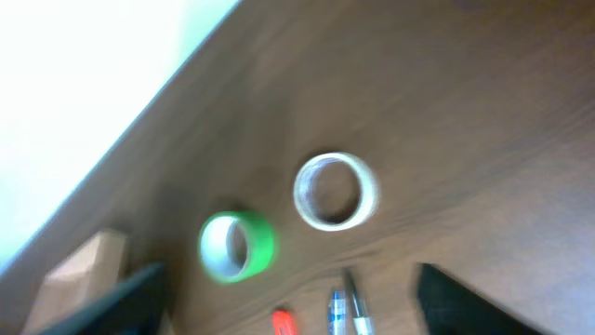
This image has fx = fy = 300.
A gripper closing on the green tape roll needs an opening of about 0.102 m.
The camera sees the green tape roll at a depth of 0.409 m.
